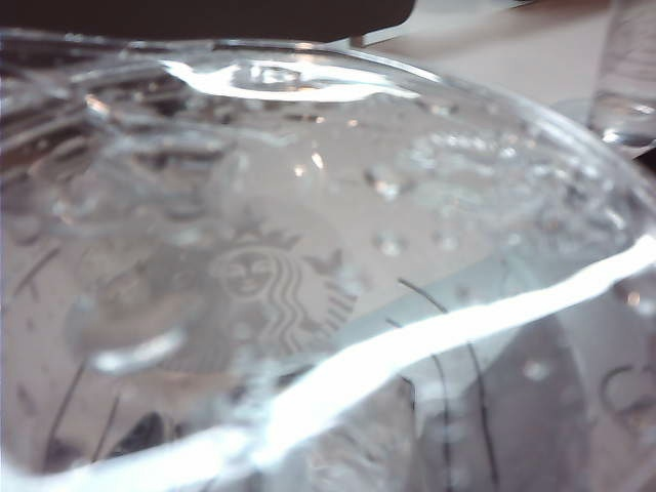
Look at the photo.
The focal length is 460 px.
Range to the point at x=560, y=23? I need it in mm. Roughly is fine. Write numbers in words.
Seven hundred sixty-six millimetres
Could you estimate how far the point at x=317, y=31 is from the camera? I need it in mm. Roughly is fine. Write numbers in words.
Six hundred thirty millimetres
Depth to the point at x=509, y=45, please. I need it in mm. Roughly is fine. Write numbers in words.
Six hundred eighty-nine millimetres
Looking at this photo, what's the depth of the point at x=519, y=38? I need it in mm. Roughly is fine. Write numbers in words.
Seven hundred thirteen millimetres
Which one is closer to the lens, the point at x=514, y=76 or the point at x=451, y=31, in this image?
The point at x=514, y=76
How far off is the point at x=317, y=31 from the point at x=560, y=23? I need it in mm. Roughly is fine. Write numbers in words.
Four hundred twenty-two millimetres
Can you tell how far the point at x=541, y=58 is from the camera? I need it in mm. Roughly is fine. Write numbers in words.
Six hundred forty-three millimetres
